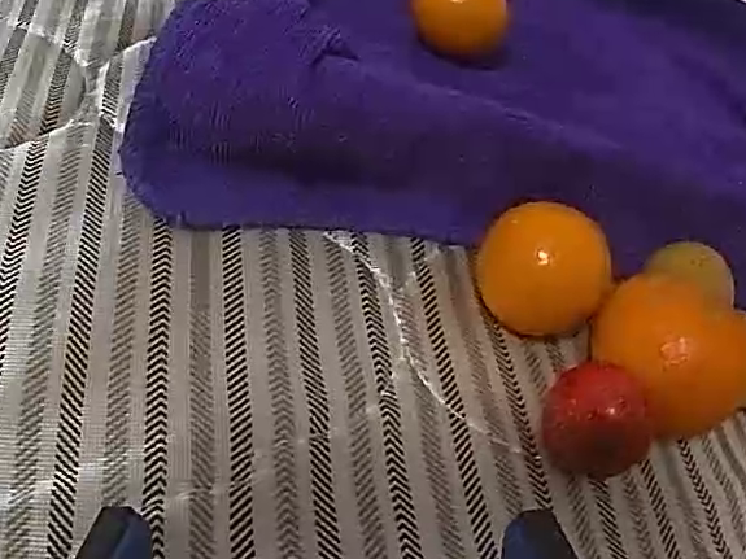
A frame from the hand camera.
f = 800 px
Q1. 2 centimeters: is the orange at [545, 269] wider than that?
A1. Yes

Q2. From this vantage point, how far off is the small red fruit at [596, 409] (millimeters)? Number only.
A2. 154

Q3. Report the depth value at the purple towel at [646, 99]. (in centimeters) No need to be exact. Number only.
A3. 30

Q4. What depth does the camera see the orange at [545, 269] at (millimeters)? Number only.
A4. 174

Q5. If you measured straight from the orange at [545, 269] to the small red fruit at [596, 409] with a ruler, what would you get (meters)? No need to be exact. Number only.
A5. 0.04

